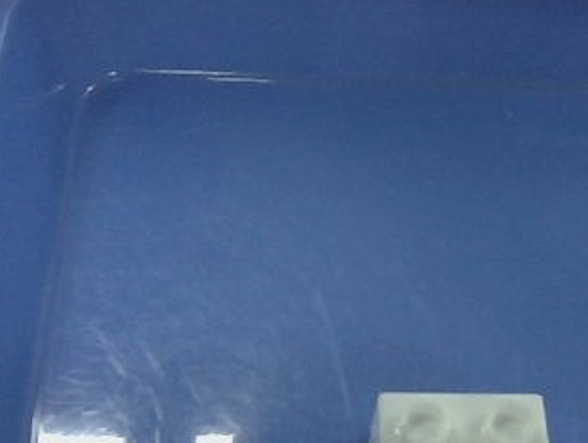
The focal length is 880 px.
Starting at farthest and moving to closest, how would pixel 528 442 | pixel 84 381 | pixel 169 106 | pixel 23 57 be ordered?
1. pixel 169 106
2. pixel 23 57
3. pixel 84 381
4. pixel 528 442

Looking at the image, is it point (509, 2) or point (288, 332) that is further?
point (509, 2)

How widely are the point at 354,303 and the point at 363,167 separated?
0.132 feet

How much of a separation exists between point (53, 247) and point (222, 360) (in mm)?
48

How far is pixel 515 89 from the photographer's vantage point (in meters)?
0.240

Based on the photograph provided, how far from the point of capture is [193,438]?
0.592 ft

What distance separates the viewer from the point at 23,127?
0.203m

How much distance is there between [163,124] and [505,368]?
106mm

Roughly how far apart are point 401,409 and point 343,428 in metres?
0.022

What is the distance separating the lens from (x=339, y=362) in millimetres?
191

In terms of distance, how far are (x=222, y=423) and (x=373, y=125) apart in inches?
3.55

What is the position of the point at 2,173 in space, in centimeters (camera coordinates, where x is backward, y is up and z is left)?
(-19.0, 1.0, 6.0)

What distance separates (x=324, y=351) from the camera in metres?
0.193

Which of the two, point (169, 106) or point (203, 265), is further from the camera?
point (169, 106)

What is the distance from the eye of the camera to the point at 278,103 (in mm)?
235

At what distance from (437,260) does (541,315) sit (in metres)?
0.028

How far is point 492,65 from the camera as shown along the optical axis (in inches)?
9.35

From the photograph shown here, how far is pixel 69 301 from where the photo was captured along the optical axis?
0.199 meters

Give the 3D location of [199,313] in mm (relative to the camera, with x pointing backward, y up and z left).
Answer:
(-198, -21, 21)

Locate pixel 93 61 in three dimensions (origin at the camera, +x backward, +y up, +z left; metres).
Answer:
(-0.231, 0.040, 0.050)

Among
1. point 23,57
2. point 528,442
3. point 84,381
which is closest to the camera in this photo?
point 528,442

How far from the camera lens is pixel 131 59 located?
0.235 meters

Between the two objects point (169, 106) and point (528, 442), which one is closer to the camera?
point (528, 442)
